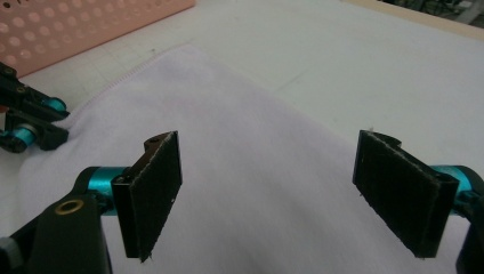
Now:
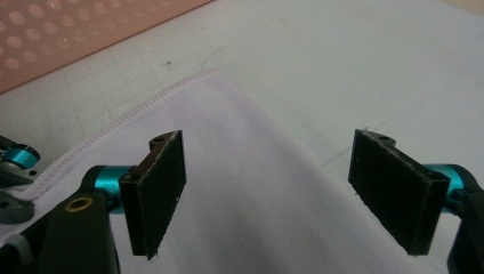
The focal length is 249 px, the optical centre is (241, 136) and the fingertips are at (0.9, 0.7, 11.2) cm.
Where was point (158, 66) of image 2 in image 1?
[144, 52]
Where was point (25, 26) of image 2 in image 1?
[39, 24]
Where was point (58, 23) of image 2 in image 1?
[65, 23]
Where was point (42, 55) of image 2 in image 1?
[50, 48]
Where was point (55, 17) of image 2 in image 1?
[63, 18]
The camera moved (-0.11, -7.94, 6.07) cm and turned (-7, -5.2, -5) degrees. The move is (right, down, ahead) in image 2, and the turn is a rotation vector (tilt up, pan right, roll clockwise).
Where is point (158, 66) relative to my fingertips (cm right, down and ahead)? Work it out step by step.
Same point in image 1: (144, 52)
Lens distortion: small
Corrected for the turn = (144, 52) rotated by (7, 5.2, 5) degrees = (174, 12)
Parallax in y = 12 − 66 = -54 px
Pixels from centre = 12 − 136 = -124 px
Depth = (focal length × move down − pixels from centre × move ahead) / parallax = (249 × (-7.94) − (-124) × 6.07) / (-54) = (-1977.06 − (-752.68)) / (-54) = -1224.38 / (-54) = 22.7 cm
Right of the camera = (x − centre x) × depth / focal length = (158 − 241) × 22.7 / 249 = -7.6 cm
Down from the camera = (y − centre y) × depth / focal length = (66 − 136) × 22.7 / 249 = -6.4 cm
From the fingertips = (right, down, depth) − fingertips = (-7.6, -6.4, 22.7) − (0.9, 0.7, 11.2) = (-8.5, -7.1, 11.5) cm
Between the fingers? no
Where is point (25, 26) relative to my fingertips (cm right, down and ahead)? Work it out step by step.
Same point in image 1: (39, 24)
Lens distortion: small
Corrected for the turn = (39, 24) rotated by (7, 5.2, 5) degrees = (74, -23)
Parallax in x = 74 − 25 = 49 px
Pixels from centre = 74 − 241 = -167 px
Depth = (focal length × move right − pixels from centre × move ahead) / parallax = (249 × (-0.11) − (-167) × 6.07) / 49 = (-27.39 − (-1013.69)) / 49 = 986.3 / 49 = 20.1 cm
Right of the camera ≈ -17.6 cm
Down from the camera ≈ -8.9 cm
From the fingertips = (right, down, depth) − fingertips = (-17.6, -8.9, 20.1) − (0.9, 0.7, 11.2) = (-18.5, -9.6, 8.9) cm
Between the fingers? no
